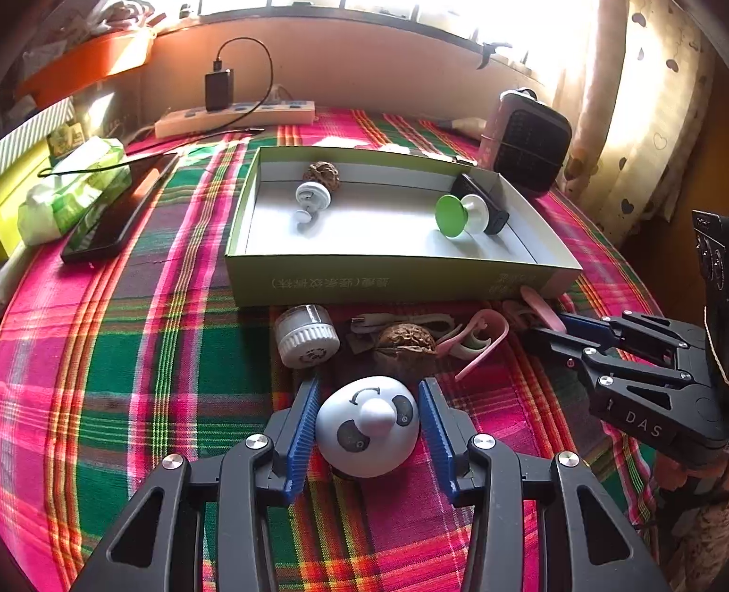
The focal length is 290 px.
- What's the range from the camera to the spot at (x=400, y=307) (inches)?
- 6.4 inches.
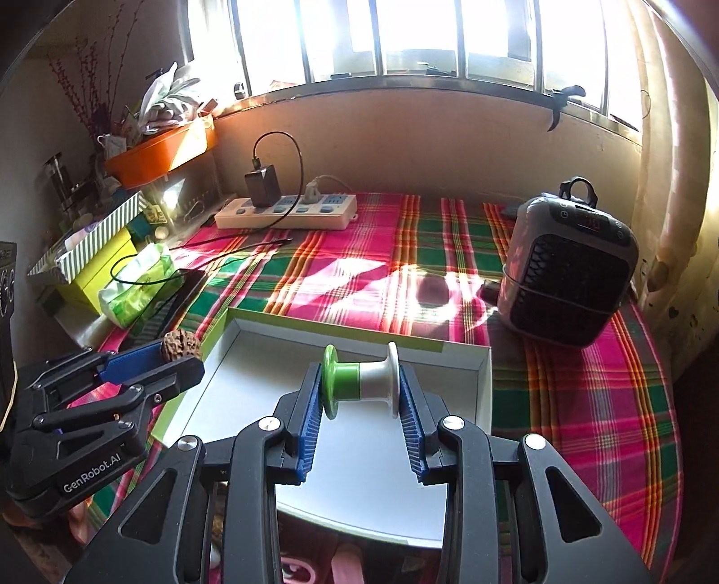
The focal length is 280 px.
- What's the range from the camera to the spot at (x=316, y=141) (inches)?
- 18.0 inches.
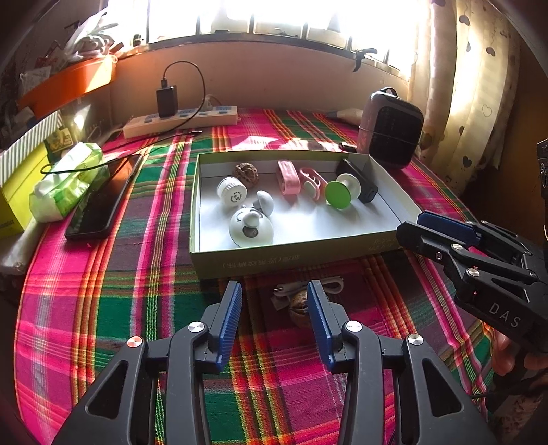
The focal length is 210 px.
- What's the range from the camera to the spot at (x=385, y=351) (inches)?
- 2.5 inches.
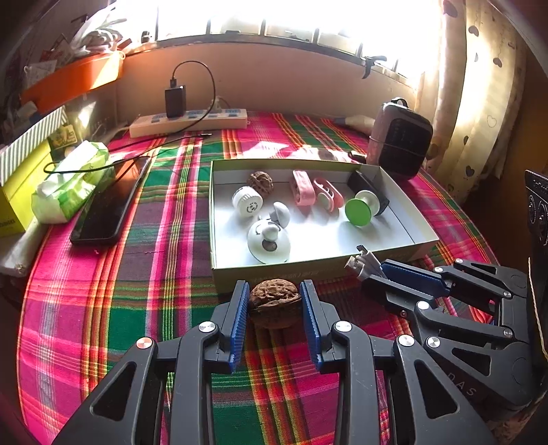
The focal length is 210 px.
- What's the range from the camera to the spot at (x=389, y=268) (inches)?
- 5.4 inches.
